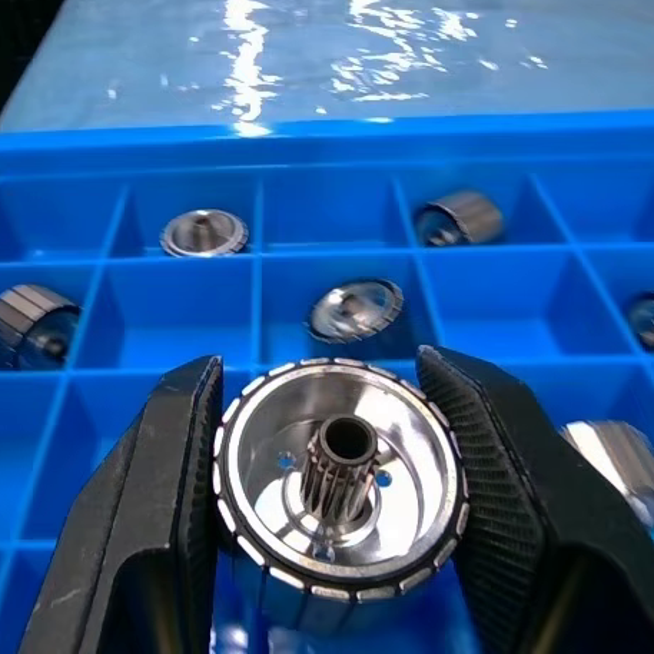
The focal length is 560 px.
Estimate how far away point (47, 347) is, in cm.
18.1
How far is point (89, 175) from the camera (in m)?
0.207
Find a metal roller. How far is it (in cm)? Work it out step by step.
Pixel: (339, 481)
Endpoints: (312, 360), (369, 624)
Apparent size = √((369 − 312)² + (624 − 360)²) = 270 px
Real size ≈ 3.8 cm
Distance from the camera = focal length × real size ÷ apparent size = 560 × 3.8 ÷ 270 = 7.9 cm
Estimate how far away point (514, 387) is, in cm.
8.2
